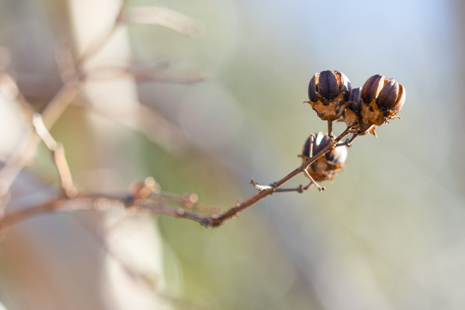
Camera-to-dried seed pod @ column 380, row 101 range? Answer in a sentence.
From the viewpoint of this photo, the dried seed pod @ column 380, row 101 is 0.15 m away.
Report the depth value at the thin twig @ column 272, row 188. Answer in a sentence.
The distance from the camera to the thin twig @ column 272, row 188 is 0.16 m.
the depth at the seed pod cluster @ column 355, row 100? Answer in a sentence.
The camera is separated from the seed pod cluster @ column 355, row 100 by 0.15 m.
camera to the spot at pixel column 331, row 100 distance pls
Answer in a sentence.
From the lens, the spot at pixel column 331, row 100 is about 0.15 m away.
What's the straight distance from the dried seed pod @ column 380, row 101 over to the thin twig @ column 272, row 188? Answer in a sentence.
The dried seed pod @ column 380, row 101 and the thin twig @ column 272, row 188 sit about 0.03 m from each other.
